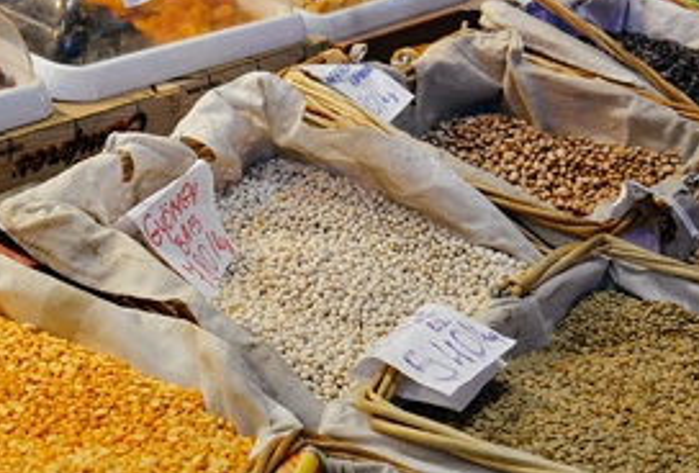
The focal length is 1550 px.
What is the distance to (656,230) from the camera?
2584 millimetres

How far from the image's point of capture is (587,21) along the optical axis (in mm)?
3236

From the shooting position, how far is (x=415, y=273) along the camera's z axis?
7.50 ft

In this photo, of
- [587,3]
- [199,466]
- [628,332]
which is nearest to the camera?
[199,466]

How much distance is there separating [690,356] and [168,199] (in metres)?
0.76

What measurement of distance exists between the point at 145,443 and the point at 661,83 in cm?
160

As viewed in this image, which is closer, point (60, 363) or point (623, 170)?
point (60, 363)

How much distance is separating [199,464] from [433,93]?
128 cm

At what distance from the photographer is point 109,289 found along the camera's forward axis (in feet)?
6.55

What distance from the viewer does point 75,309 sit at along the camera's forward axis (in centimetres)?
196

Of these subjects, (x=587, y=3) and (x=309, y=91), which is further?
(x=587, y=3)

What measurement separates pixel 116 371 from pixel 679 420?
718 millimetres

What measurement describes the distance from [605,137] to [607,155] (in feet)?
0.42

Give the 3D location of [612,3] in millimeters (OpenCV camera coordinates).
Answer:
(596, -527, 3574)

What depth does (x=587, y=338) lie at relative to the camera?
2205mm

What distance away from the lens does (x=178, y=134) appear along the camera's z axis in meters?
2.38

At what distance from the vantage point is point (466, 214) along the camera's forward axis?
238 cm

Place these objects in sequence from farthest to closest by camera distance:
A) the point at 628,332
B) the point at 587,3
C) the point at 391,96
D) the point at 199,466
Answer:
the point at 587,3, the point at 391,96, the point at 628,332, the point at 199,466

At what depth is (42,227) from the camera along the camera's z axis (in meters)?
2.04

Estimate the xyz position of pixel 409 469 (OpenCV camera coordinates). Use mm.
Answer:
(68, 265, 1764)

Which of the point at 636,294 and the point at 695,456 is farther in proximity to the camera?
the point at 636,294

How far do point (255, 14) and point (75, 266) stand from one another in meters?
1.12

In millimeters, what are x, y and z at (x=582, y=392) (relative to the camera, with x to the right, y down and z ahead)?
(304, 204, 2049)
